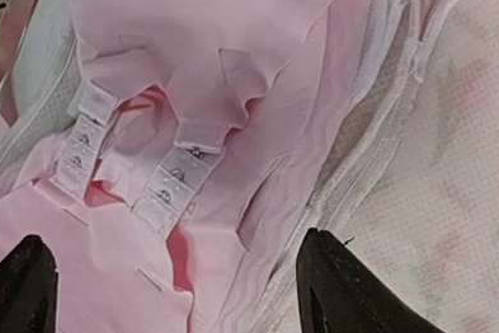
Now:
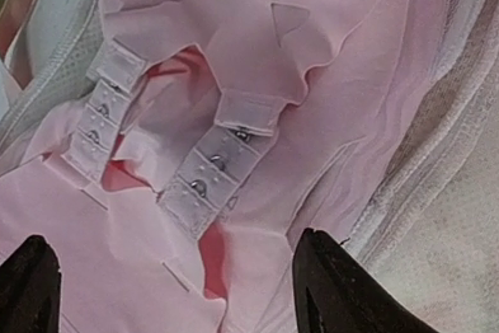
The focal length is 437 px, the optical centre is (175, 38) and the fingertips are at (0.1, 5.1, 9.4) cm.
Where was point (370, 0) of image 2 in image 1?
[295, 44]
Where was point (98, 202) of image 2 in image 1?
[80, 220]
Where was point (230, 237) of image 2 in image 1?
[191, 237]
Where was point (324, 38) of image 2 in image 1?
[260, 75]
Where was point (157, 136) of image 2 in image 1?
[129, 157]
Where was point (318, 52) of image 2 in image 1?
[255, 86]
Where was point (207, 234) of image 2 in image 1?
[172, 235]
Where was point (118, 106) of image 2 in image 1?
[96, 135]
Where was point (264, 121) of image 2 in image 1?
[213, 141]
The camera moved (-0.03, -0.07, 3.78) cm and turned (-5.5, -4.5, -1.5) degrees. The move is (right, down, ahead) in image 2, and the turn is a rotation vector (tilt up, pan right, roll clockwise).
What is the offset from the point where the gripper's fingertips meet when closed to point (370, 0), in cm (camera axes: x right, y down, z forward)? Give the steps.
Same point in image 1: (295, 44)
Lens distortion: too large to triangulate
Depth ≈ 13.3 cm
Right of the camera ≈ 6.4 cm
Down from the camera ≈ -1.2 cm
From the fingertips = (right, down, depth) - fingertips = (6.4, -1.2, 13.3) - (0.1, 5.1, 9.4) = (6.3, -6.3, 3.9) cm
Between the fingers? no
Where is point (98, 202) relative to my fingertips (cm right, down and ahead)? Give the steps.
Same point in image 1: (80, 220)
Lens distortion: too large to triangulate
Depth ≈ 18.6 cm
Right of the camera ≈ -3.5 cm
Down from the camera ≈ 7.4 cm
From the fingertips = (right, down, depth) - fingertips = (-3.5, 7.4, 18.6) - (0.1, 5.1, 9.4) = (-3.6, 2.3, 9.2) cm
Between the fingers? no
